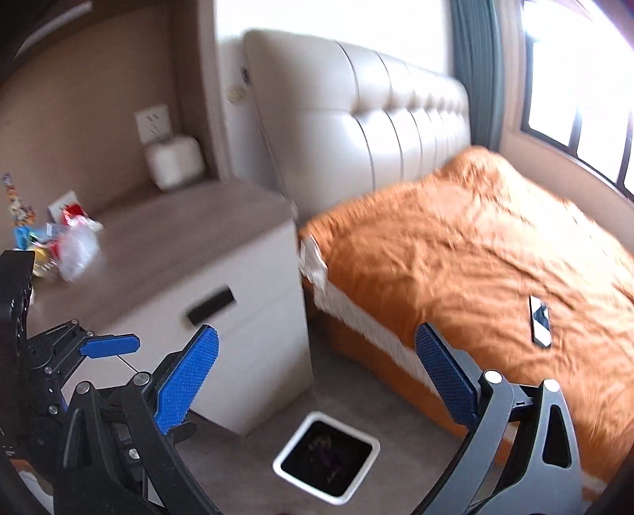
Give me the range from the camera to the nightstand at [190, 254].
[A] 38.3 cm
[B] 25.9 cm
B
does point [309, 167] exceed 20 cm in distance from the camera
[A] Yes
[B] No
A
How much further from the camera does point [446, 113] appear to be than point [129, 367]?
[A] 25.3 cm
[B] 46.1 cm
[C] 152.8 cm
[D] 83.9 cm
D
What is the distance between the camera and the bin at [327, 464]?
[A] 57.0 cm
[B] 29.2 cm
A
